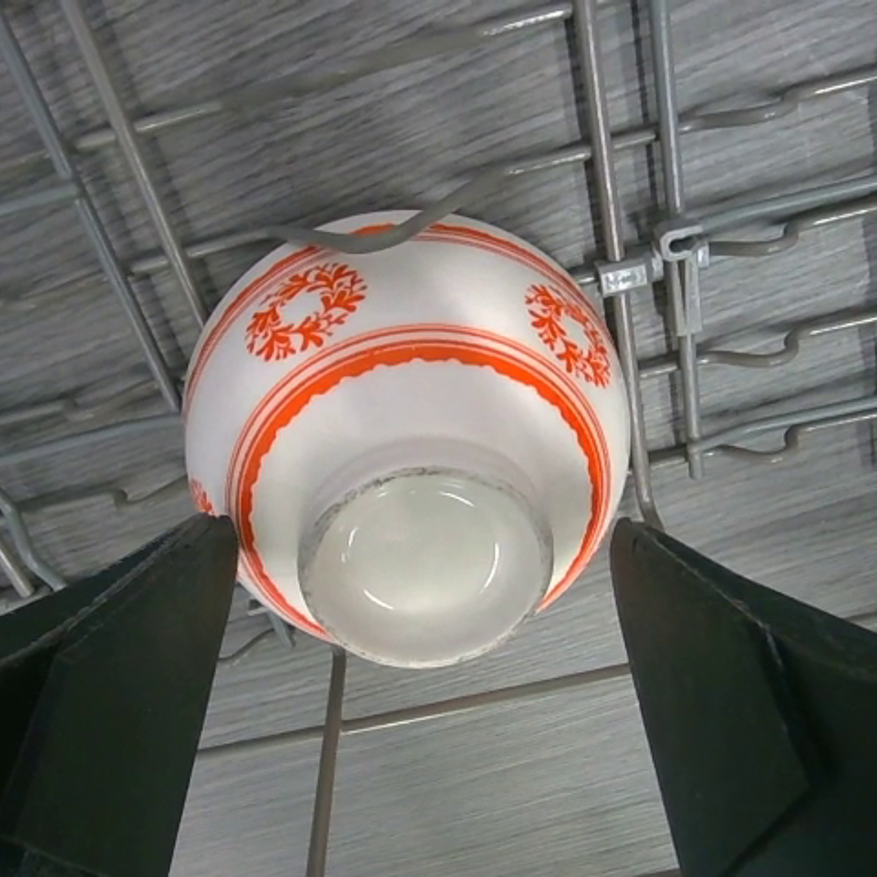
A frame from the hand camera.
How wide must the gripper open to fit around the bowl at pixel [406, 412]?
9.8 cm
